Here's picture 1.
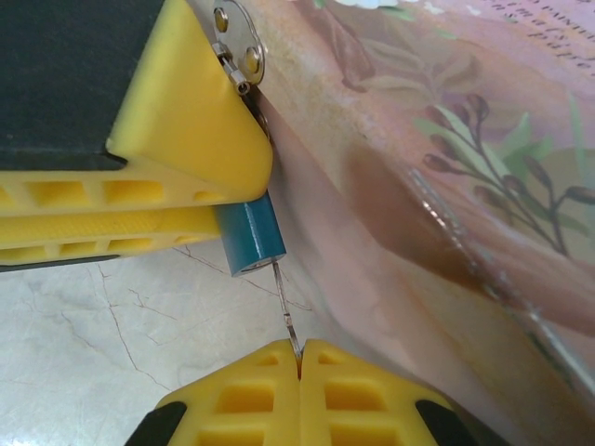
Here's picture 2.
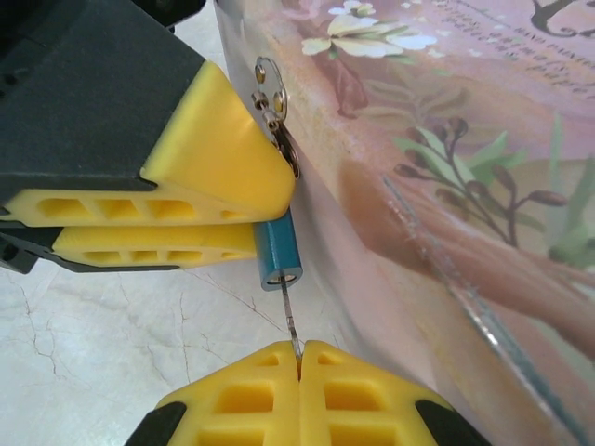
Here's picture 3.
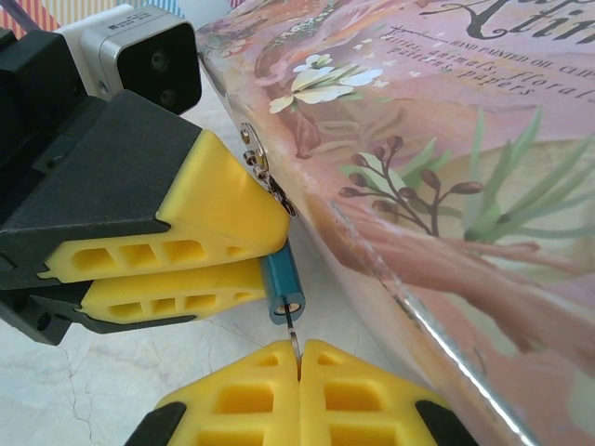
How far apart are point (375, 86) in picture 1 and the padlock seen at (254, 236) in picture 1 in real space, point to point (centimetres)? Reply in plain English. About 4.1cm.
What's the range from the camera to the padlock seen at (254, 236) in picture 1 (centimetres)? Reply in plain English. It's roughly 8.4cm from the lens.
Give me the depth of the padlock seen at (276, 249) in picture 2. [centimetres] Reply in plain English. Looks like 9.4cm.
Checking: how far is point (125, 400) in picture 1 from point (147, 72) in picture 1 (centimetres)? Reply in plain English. Roughly 13.1cm in a straight line.
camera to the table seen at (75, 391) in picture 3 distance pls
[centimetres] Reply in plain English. Roughly 21.6cm from the viewpoint.
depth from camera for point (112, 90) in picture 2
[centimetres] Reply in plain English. 7.8cm, roughly.
